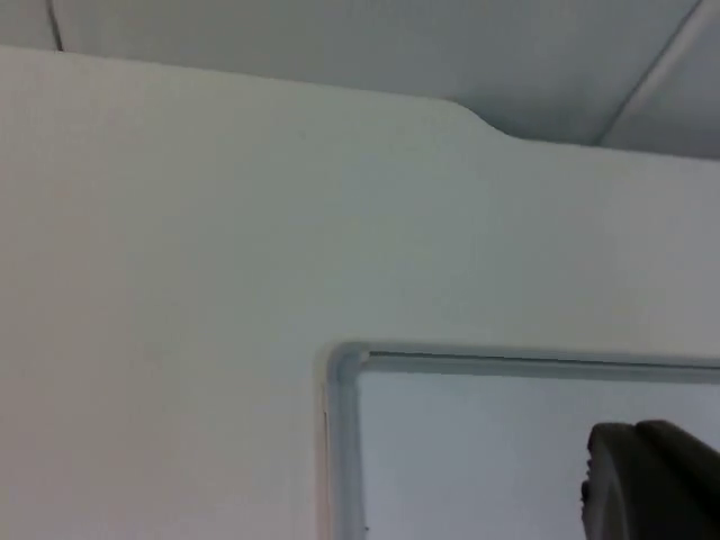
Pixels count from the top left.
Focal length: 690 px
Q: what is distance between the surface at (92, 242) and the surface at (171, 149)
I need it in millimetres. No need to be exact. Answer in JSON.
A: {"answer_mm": 82}
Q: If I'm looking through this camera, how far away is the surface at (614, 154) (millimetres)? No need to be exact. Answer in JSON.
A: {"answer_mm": 522}
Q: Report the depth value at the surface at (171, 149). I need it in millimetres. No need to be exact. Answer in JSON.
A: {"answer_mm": 433}
